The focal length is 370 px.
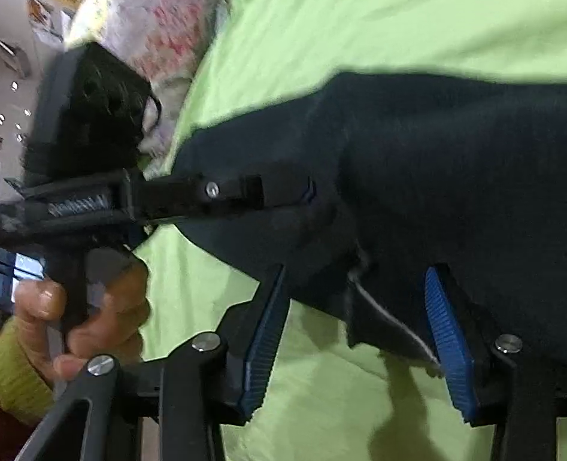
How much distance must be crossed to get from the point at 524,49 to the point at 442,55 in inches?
2.21

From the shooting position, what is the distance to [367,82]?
0.188m

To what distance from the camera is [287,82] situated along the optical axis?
0.339 metres

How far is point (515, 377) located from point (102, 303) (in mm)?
177

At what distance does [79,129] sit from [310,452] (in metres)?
0.250

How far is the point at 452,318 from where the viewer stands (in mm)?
86

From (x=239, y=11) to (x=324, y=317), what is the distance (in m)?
0.452

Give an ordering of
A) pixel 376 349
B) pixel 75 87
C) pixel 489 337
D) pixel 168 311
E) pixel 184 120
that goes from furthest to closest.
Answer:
pixel 184 120 → pixel 168 311 → pixel 376 349 → pixel 75 87 → pixel 489 337

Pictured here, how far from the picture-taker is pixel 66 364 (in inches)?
6.09

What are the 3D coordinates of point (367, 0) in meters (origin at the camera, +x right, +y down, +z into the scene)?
(0.065, -0.192, 0.259)

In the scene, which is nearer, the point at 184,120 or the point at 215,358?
the point at 215,358

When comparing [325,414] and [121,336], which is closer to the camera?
[121,336]

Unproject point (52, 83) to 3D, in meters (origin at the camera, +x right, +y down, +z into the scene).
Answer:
(-0.114, -0.063, 0.140)

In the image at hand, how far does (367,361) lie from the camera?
21.6 cm

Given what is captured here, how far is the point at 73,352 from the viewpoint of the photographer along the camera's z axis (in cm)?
16.2

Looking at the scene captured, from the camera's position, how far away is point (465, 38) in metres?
0.179

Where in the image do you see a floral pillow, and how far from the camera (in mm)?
(161, 11), 517 mm

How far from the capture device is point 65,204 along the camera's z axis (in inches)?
5.51
